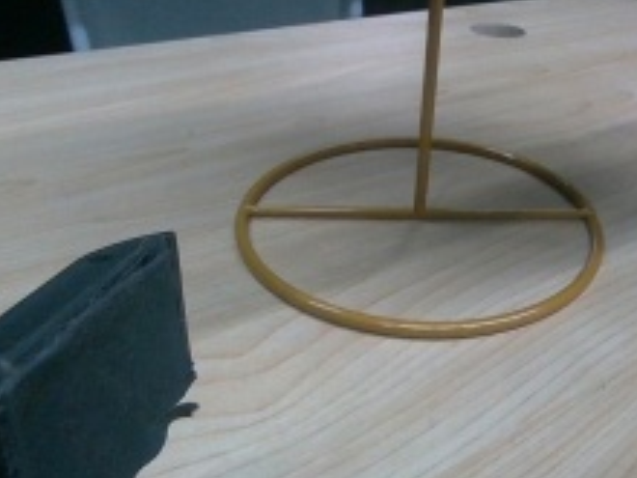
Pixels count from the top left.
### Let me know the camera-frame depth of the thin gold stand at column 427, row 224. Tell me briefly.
It's about 27.3 cm away.

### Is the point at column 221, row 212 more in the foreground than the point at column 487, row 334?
no

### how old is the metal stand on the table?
Can't tell its age from the photo.

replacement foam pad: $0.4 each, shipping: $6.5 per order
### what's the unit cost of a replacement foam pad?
$0.4 each

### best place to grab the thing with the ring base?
Pinch its thin upright rod.

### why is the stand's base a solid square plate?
It isn't, it's an open ring with a crossbar.

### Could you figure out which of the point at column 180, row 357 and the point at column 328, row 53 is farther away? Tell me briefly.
The point at column 328, row 53, it's more distant.

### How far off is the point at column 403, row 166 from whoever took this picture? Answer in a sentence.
The camera is 32.0 cm from the point at column 403, row 166.

